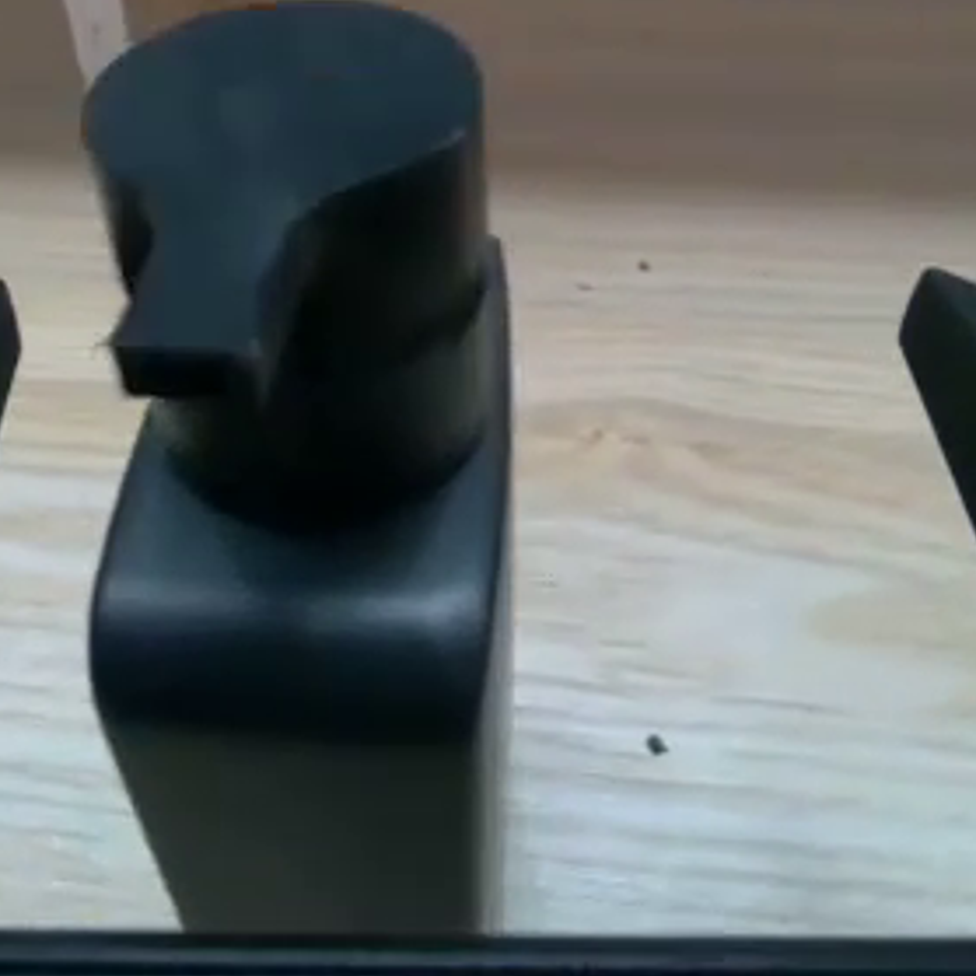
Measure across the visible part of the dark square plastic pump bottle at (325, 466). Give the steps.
Physical size ≈ 3.6 cm
Opposite edges: (126, 468), (507, 466)
Size in pixels = √((507 - 126)² + (468 - 466)²) = 381 px
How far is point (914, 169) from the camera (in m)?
0.317
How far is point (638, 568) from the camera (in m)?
0.234
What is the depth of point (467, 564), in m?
0.099
